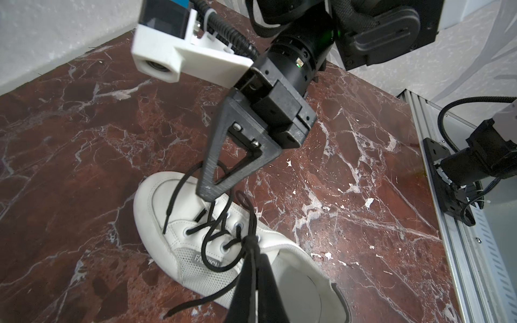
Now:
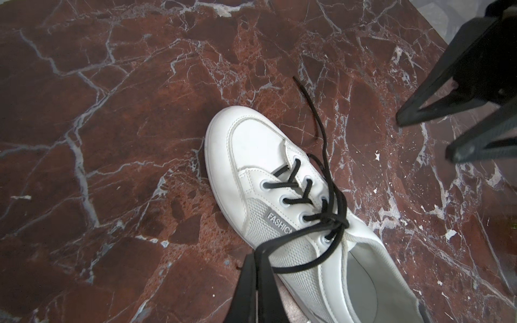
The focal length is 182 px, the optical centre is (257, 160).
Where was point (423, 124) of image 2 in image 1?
[322, 124]
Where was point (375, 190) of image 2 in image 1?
[294, 192]
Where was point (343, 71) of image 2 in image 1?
hidden
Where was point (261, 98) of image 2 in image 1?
[172, 153]
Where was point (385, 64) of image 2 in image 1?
hidden
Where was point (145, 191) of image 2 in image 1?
[60, 282]
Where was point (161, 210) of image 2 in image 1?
[82, 293]
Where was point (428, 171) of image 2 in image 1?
[336, 158]
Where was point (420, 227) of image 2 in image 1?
[342, 207]
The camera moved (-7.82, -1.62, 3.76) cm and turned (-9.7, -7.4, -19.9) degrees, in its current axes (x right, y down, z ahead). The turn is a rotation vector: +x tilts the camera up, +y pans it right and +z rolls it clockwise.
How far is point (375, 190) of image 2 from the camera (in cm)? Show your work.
In image 1: (294, 192)
Lens distortion: small
Without the rotation = (294, 192) rotated by (9.7, 7.4, 19.9) degrees = (310, 177)
Parallax in x = 310 - 375 = -65 px
Pixels from centre = 310 - 257 = 53 px
Depth = (focal length × move right - pixels from centre × move ahead) / parallax = (182 × (-7.82) - 53 × 3.76) / (-65) = (-1423.24 - 199.28) / (-65) = -1622.52 / (-65) = 25.0 cm
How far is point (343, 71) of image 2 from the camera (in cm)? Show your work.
In image 1: hidden, so can't triangulate
Depth by eye ≈ 29.4 cm
